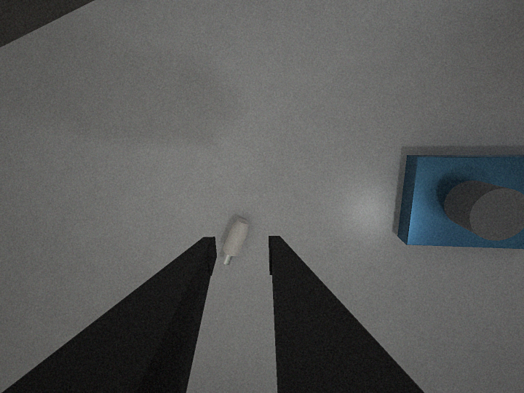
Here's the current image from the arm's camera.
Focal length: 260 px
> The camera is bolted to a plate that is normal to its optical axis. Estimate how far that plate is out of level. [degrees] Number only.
15
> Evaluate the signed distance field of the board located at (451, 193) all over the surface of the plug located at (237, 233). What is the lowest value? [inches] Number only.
5
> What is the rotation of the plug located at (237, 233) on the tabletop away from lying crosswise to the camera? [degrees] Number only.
67
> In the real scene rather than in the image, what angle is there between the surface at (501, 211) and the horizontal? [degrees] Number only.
0
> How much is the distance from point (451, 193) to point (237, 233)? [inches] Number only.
7
